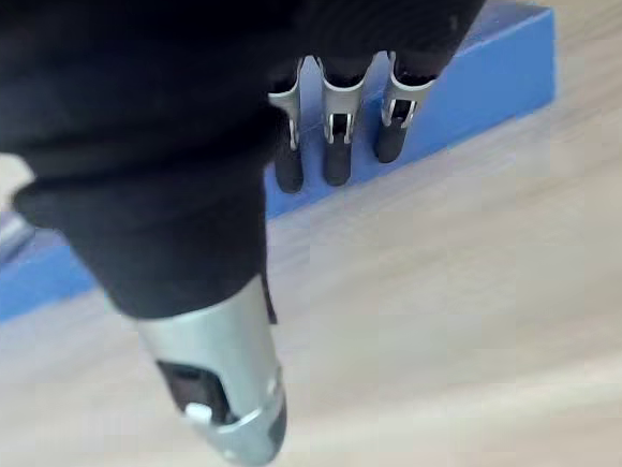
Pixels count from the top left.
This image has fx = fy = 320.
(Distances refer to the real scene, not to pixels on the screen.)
Query: dist pixel (344, 123) to pixel (253, 412)? A rough figure will do.
Result: 0.11 m
Query: In the actual world, pixel (166, 154) is how far from pixel (130, 286)? A rough figure will do.
Result: 0.02 m
Query: Depth reading at pixel (344, 157)? A rough figure will do.
Result: 0.15 m
Query: In terms of distance from the camera, by what margin does pixel (344, 123) exceed pixel (253, 412)? A rough figure will do.
Result: 0.07 m
Query: What's the depth of pixel (166, 154) in this frame? A rough figure will do.
Result: 0.04 m
Query: Could you estimate how far pixel (179, 50) is from the camera? A rough figure will do.
Result: 0.04 m
Query: Determine the distance from pixel (179, 50) to pixel (219, 325). A rough figure will do.
Result: 0.04 m
